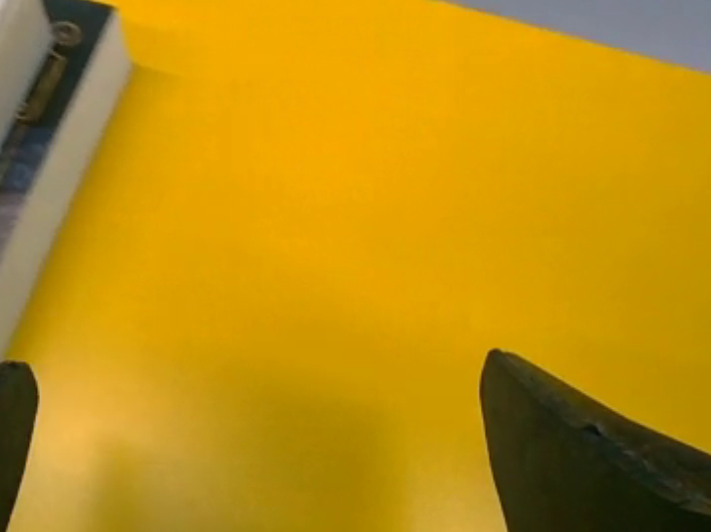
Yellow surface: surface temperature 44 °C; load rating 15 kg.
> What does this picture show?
A close view of a plain yellow surface between two dark gripper fingers, with part of a pale-edged object with a dark inside at the upper left and a strip of grey in the top right corner.
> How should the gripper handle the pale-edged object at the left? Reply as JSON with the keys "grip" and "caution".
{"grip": "close gently on the pale outer edges", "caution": "avoid pressing on the dark inner part and its small metallic-looking fittings"}
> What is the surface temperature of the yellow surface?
44 °C
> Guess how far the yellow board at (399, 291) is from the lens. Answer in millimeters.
217
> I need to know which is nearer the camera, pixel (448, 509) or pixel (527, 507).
pixel (527, 507)
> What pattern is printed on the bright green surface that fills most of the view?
The surface is yellow, and it looks plain.
